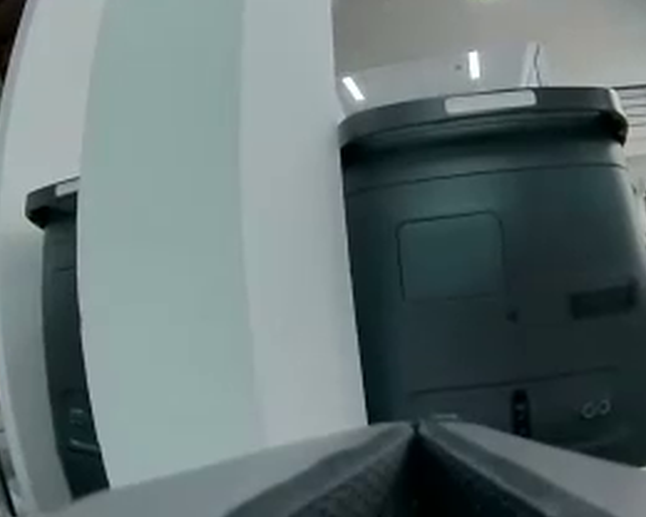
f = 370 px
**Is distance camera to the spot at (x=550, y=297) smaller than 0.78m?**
Yes

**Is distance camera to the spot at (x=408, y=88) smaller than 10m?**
Yes

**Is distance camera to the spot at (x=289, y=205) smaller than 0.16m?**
No

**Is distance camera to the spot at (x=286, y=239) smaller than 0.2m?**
No

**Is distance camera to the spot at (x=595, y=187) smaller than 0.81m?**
Yes

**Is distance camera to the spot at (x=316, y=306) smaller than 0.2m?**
No

